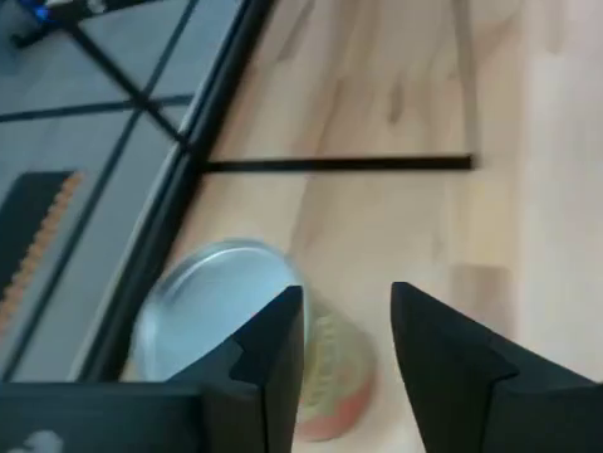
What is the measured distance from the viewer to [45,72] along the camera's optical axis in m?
2.558

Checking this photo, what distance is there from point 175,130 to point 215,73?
0.080m

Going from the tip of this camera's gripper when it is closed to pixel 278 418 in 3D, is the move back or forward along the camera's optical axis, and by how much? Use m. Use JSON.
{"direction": "back", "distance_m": 0.040}

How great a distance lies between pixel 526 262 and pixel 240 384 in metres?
0.195

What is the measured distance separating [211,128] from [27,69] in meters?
3.072

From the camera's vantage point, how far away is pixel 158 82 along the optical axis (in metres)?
1.975

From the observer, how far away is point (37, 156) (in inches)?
82.89

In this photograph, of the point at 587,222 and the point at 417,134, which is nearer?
the point at 587,222

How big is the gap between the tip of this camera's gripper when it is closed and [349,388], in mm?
86

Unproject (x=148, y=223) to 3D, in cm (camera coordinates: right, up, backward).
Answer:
(-11.2, 0.2, -30.0)

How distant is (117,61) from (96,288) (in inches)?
54.85

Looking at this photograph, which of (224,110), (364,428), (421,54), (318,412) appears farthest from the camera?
(224,110)

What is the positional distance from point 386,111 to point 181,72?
72.74 inches

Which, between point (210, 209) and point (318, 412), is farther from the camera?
point (210, 209)

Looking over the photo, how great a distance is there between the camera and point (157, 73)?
79.61 inches

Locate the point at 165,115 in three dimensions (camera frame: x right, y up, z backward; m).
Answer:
(-0.098, 0.080, -0.294)

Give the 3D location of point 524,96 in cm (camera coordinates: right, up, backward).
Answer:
(13.9, 8.1, -25.0)

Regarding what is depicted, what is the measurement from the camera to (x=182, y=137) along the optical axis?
0.312 m

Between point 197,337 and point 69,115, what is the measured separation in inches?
96.14

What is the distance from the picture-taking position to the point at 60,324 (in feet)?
4.826

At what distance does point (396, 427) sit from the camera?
194 millimetres

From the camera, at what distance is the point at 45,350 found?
1.438 m

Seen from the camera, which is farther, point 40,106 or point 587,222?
point 40,106

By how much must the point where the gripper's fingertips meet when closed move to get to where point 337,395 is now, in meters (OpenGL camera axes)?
(0.003, -0.050, -0.060)

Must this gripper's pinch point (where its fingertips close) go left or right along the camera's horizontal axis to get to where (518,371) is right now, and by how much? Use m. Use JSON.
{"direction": "right", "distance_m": 0.021}

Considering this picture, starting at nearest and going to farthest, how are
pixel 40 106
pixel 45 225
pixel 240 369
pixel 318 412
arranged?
1. pixel 240 369
2. pixel 318 412
3. pixel 45 225
4. pixel 40 106

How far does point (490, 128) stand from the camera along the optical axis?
0.818 feet
